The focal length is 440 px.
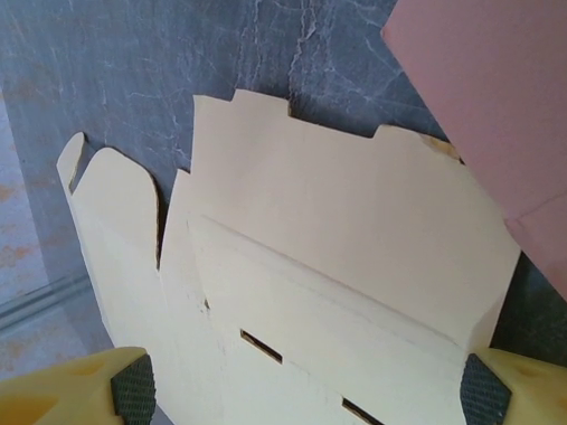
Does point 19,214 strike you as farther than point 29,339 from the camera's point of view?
No

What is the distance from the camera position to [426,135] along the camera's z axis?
0.088 metres

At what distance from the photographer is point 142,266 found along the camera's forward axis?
260 mm

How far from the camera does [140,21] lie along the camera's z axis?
0.162 metres

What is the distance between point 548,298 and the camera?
0.266 feet

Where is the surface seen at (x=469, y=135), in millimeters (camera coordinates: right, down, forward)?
(32, -13, 73)

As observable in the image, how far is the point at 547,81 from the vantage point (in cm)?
6.1

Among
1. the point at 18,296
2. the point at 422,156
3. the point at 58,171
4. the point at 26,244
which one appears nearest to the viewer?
the point at 422,156

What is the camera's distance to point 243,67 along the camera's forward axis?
12.6 cm

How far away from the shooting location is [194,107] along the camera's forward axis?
156mm

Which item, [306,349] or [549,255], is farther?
[306,349]

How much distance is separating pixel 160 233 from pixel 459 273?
0.549ft

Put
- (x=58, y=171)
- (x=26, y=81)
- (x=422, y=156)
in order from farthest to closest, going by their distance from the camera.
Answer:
(x=58, y=171) → (x=26, y=81) → (x=422, y=156)

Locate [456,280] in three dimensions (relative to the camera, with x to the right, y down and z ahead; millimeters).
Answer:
(38, 15, 94)

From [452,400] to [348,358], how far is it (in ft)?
0.113

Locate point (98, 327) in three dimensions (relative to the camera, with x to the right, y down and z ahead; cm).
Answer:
(-20.6, 12.8, 50.2)

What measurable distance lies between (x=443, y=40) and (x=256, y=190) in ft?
0.265

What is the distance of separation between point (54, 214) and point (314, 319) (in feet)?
1.246

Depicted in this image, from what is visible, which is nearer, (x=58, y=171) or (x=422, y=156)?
(x=422, y=156)

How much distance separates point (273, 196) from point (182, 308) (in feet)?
0.399

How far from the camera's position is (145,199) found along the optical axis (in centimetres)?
22.2

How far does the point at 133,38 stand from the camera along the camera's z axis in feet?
0.560

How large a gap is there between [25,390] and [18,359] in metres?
0.751
